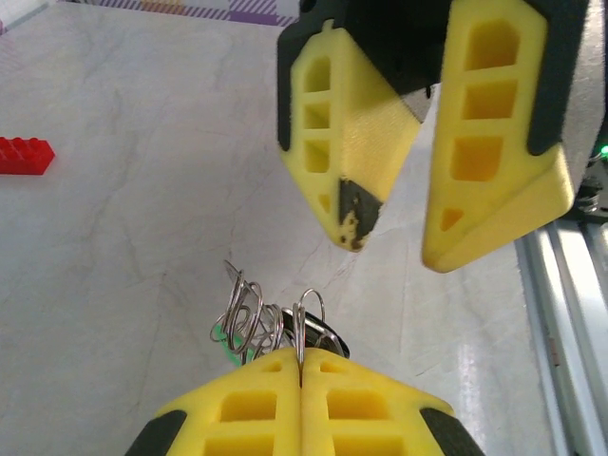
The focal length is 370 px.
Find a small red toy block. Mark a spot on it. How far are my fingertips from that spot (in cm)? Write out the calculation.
Where the fingertips would meet: at (301, 370), depth ≈ 9.3 cm
Small red toy block: at (26, 157), depth ≈ 35.7 cm
Ahead = object depth − fingertip depth = 35.7 − 9.3 = 26.4 cm
Right of the fingertips ≈ -26.4 cm
Down from the fingertips ≈ -10.5 cm
Total distance = √(ahead² + right² + down²) = √(26.4² + (-26.4)² + (-10.5)²) = 38.8 cm
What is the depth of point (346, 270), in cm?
30.1
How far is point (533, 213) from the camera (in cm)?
8.3
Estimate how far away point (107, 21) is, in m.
0.600
